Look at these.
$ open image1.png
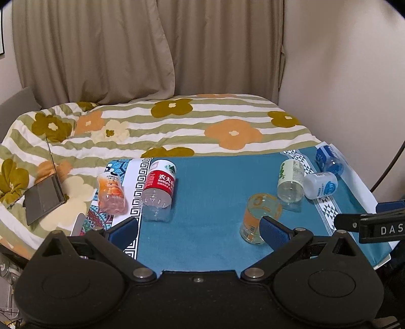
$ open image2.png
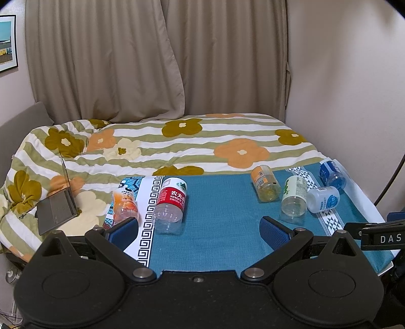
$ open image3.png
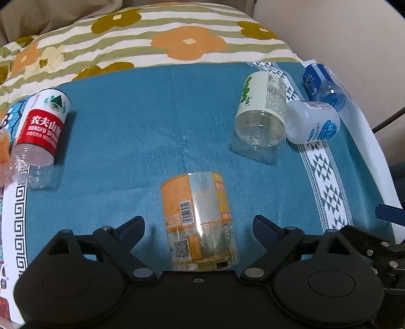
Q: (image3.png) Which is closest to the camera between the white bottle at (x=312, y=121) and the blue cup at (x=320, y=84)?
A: the white bottle
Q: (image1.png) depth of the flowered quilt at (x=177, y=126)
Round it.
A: about 38 inches
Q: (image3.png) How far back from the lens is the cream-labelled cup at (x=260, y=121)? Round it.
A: about 7 inches
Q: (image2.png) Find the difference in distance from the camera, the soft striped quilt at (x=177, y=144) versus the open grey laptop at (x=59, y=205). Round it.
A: about 14 inches
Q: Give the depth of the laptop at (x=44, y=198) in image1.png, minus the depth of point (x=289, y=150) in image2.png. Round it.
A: -13 inches
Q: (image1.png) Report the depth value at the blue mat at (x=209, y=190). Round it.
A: about 16 inches
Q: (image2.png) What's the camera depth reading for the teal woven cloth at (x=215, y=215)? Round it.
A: about 16 inches
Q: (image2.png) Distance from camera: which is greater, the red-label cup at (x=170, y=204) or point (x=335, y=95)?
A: point (x=335, y=95)
